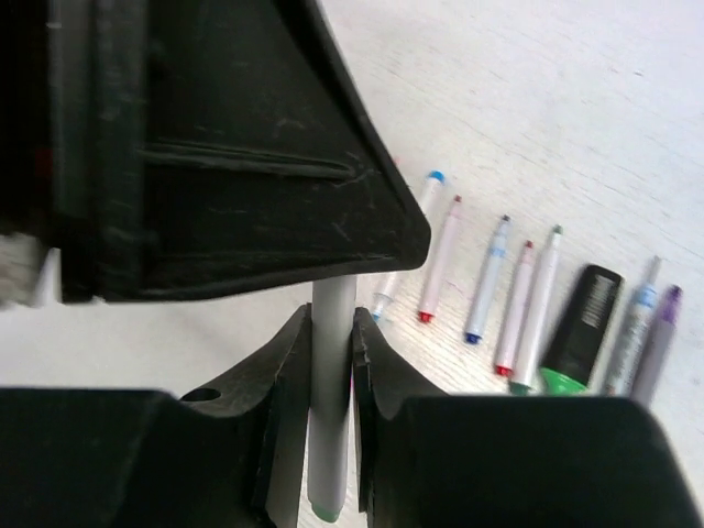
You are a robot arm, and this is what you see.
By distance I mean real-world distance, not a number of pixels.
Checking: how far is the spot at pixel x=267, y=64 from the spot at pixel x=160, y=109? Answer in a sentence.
Taking depth into account, the spot at pixel x=267, y=64 and the spot at pixel x=160, y=109 are 2.1 centimeters apart.

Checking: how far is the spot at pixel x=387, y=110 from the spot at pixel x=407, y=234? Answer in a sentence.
Taking depth into account, the spot at pixel x=387, y=110 and the spot at pixel x=407, y=234 are 23.0 centimeters apart.

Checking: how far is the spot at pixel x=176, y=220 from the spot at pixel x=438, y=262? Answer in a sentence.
Taking depth into account, the spot at pixel x=176, y=220 and the spot at pixel x=438, y=262 are 21.9 centimeters apart.

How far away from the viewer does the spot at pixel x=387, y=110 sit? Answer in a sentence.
Looking through the camera, the spot at pixel x=387, y=110 is about 31.3 centimeters away.

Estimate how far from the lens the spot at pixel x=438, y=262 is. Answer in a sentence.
The spot at pixel x=438, y=262 sits 27.7 centimeters from the camera.

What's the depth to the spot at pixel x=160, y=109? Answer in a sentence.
The spot at pixel x=160, y=109 lies at roughly 6.9 centimeters from the camera.

